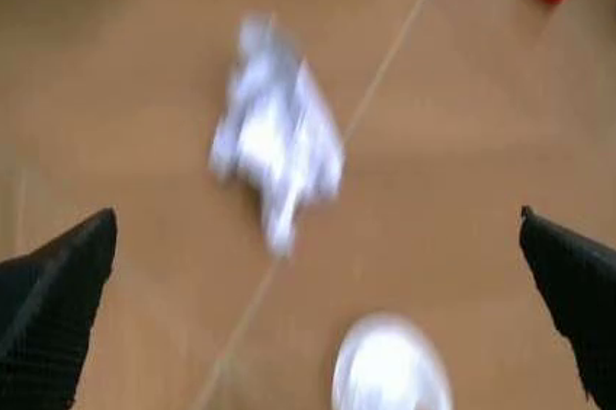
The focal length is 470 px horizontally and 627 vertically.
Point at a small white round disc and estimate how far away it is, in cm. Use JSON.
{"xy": [391, 404], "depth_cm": 37.3}
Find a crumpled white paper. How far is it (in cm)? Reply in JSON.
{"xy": [275, 143], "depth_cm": 37.5}
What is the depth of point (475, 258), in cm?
45.6
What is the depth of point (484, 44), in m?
0.60
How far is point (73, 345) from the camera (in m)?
0.10
